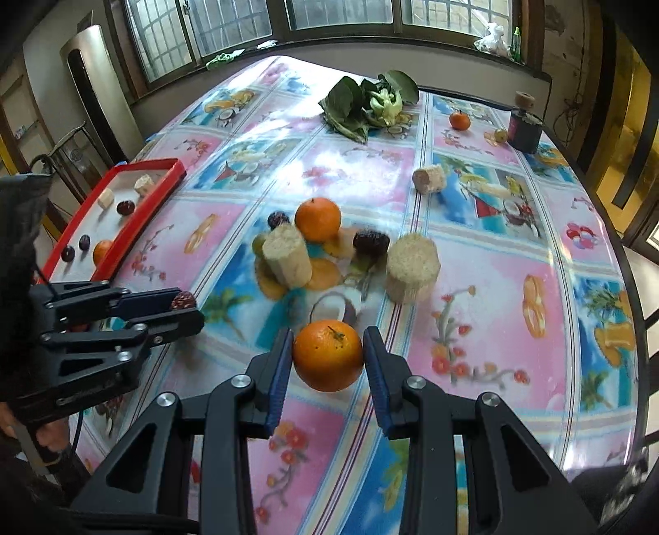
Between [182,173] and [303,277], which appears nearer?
[303,277]

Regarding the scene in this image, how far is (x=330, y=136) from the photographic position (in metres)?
0.311

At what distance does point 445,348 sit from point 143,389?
0.217m

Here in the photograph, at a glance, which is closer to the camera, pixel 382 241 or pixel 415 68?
pixel 382 241

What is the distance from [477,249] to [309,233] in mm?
134

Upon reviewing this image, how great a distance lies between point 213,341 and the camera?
0.527ft

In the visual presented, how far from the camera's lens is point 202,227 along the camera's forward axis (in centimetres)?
23.2

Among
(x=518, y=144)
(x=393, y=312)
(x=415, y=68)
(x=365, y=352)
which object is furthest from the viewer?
(x=415, y=68)

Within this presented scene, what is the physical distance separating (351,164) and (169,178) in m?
0.232

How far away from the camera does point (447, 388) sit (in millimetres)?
125

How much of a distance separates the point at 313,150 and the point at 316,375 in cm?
26.8

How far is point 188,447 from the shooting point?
59mm

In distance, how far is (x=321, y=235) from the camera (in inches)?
7.34

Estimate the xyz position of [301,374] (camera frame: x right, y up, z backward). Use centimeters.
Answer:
(-1.2, -4.8, -11.1)

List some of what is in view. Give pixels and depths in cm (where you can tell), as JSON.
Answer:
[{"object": "dark jar", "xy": [524, 130]}, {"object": "orange", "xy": [328, 358], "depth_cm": 10.4}]

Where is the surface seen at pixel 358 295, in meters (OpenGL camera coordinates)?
(0.022, -0.017, -0.170)

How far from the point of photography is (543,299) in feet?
0.464

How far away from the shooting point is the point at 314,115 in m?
0.369
